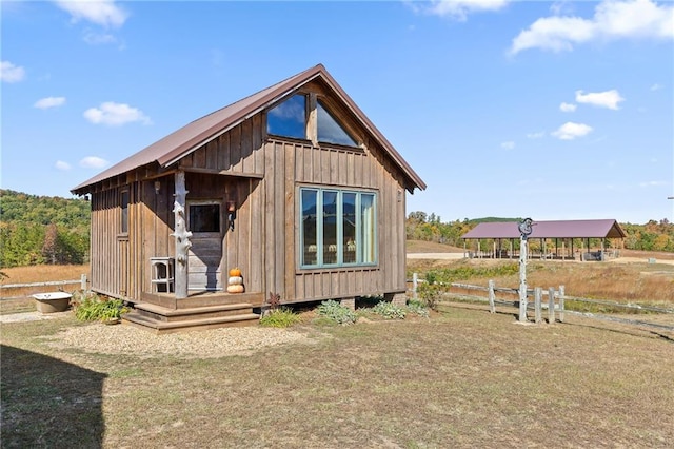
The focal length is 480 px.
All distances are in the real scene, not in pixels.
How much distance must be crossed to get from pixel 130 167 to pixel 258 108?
3.50 m

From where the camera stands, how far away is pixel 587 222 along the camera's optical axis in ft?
148

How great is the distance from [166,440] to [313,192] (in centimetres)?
793

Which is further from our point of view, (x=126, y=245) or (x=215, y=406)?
(x=126, y=245)

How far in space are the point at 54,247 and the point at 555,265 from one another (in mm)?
37995

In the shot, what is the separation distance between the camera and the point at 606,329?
41.2 feet

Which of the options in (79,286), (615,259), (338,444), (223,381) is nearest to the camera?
(338,444)

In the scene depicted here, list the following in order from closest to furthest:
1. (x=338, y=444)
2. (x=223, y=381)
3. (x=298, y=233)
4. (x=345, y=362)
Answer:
(x=338, y=444) → (x=223, y=381) → (x=345, y=362) → (x=298, y=233)

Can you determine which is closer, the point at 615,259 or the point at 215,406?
the point at 215,406

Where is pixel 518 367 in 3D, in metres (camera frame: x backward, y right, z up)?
(-7.92, 2.98, -2.34)

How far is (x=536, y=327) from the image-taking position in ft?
40.1

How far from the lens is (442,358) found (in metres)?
8.28

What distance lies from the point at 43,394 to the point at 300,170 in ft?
23.9

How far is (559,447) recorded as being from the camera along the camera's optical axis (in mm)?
4801

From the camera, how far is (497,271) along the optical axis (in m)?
32.2

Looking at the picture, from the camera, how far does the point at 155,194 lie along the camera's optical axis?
11.7 metres

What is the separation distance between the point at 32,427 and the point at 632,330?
1348 centimetres

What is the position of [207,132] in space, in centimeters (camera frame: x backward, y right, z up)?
(-997, -266, 190)

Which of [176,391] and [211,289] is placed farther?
[211,289]

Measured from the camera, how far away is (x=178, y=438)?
466 cm

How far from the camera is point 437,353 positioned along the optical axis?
8.65m

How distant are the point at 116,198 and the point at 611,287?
67.2 feet

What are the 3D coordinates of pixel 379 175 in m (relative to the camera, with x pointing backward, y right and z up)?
(-13.43, 1.19, 1.36)
